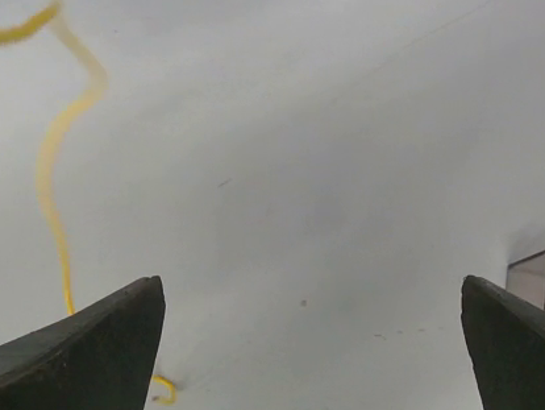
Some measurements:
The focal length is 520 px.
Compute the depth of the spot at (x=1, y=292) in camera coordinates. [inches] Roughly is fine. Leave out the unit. 14
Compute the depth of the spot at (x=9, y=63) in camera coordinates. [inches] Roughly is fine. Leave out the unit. 16
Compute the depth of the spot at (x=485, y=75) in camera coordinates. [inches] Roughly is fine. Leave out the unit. 16
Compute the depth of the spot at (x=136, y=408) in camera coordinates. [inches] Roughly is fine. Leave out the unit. 5
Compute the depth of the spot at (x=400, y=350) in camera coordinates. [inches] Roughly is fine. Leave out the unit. 14
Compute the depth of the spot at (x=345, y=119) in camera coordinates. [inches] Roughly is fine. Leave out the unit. 16
